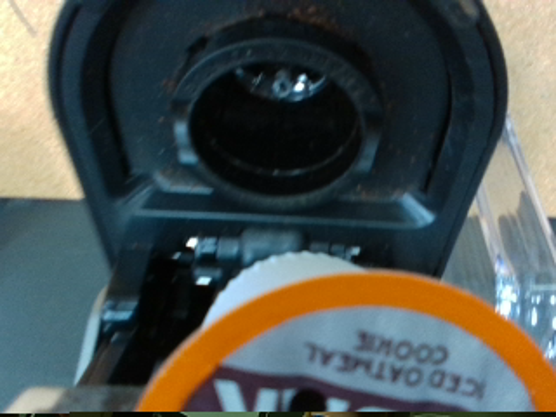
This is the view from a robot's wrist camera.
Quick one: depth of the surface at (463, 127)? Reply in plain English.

0.14 m from the camera.

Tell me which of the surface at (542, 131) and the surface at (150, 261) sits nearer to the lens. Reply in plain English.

The surface at (150, 261) is the nearer one.

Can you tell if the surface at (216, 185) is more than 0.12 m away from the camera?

Yes.

